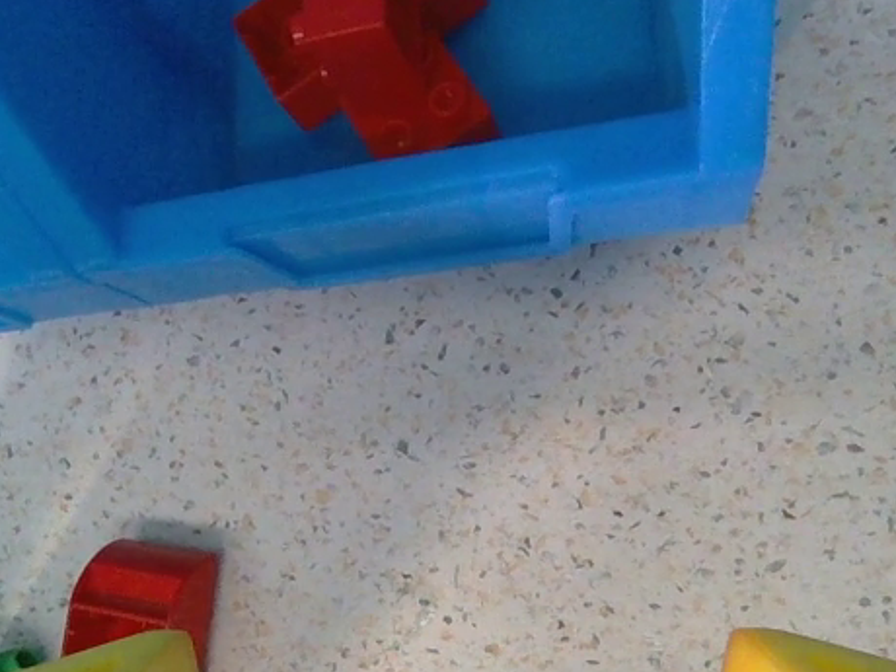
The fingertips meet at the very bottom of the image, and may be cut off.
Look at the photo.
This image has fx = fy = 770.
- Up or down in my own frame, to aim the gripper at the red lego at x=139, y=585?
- For pointing at the red lego at x=139, y=585, the required vertical shift in the tool frame is down.
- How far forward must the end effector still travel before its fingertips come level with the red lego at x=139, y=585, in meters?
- Projected onto the approach axis, the distance from the fingertips to the red lego at x=139, y=585 comes to 0.090m.
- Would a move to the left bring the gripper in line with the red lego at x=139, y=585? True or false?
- True.
